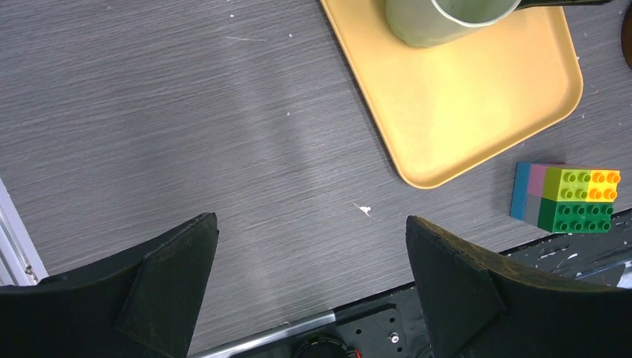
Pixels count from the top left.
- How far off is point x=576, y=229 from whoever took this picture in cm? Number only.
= 31.4
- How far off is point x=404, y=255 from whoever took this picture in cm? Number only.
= 36.1
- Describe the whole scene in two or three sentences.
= A dark grey wood-grain surface is seen from above, with a yellow-orange tray at the upper right that has a pale container on it. To the right, below the tray, is a cluster of colourful toy building bricks. Two black gripper fingers reach in from the bottom corners, and some dark equipment is visible along the bottom edge.
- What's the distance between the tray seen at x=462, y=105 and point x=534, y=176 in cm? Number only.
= 10.6
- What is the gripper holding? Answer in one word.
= Nothing
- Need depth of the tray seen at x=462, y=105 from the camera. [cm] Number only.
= 33.7
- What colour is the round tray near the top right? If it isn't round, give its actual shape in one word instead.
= Rectangular
